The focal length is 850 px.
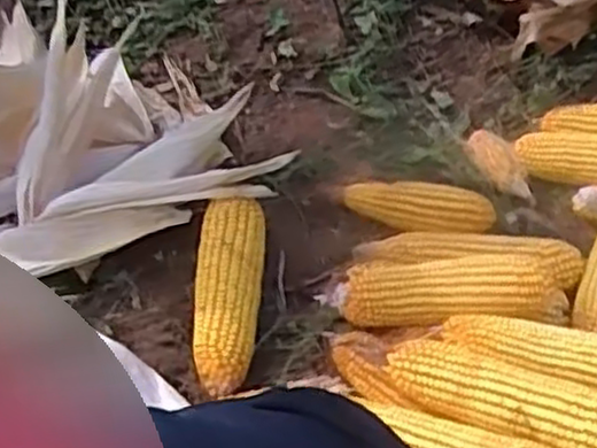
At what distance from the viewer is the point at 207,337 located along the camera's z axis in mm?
760

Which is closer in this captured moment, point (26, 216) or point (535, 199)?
point (26, 216)

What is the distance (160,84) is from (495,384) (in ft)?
1.998

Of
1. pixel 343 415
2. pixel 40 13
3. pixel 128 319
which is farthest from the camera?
pixel 40 13

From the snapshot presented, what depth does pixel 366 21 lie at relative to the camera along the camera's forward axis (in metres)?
1.081

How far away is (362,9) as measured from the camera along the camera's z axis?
110.0 cm

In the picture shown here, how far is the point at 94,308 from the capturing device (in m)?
0.828

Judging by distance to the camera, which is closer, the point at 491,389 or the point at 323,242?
the point at 491,389

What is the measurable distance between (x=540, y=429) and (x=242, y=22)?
65.9cm

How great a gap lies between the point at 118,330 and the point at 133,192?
13.7cm

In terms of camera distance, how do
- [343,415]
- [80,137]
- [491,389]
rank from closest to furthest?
1. [343,415]
2. [491,389]
3. [80,137]

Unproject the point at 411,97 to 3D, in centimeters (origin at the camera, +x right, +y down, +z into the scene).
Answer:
(14.2, -15.9, 105.6)

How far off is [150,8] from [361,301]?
0.554 metres

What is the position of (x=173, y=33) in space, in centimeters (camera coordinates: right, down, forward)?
(-16.2, -24.8, 110.6)

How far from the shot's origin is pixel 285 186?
931 millimetres

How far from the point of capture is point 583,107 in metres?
1.017

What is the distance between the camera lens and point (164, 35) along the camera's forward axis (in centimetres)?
110.8

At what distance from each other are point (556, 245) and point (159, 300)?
1.337ft

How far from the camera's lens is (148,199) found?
33.08 inches

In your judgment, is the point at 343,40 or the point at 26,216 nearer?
the point at 26,216

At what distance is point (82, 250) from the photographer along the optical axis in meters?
0.830

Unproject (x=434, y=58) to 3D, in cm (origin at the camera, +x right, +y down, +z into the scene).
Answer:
(17.7, -21.6, 110.0)

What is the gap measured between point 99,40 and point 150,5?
9.0 centimetres
